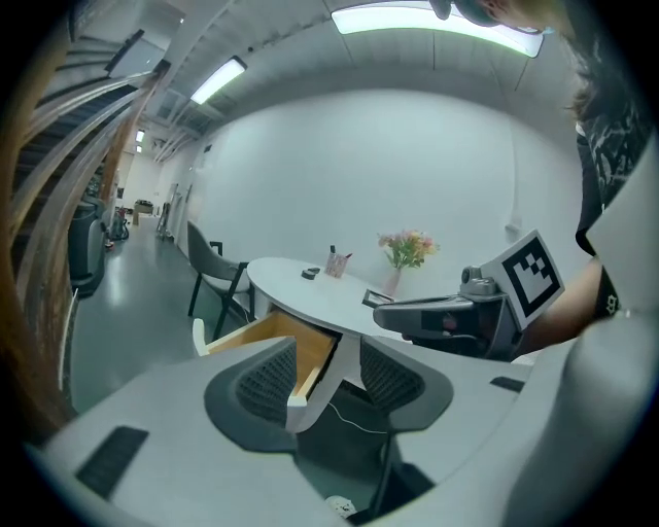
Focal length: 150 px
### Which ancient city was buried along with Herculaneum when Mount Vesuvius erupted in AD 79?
Pompeii

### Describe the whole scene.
A gripper's two dark jaws point toward an open drawer beside a white table that holds flowers and a pen holder. A person on the right is next to a dark device with a black-and-white square marker. Behind them are a grey chair, a plain white wall and a long corridor.

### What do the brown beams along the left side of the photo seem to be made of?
Wood

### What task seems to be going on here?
Opening or closing a drawer

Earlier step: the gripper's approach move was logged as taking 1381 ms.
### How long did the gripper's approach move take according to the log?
The approach move took 1381 ms.

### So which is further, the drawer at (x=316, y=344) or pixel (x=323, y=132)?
pixel (x=323, y=132)

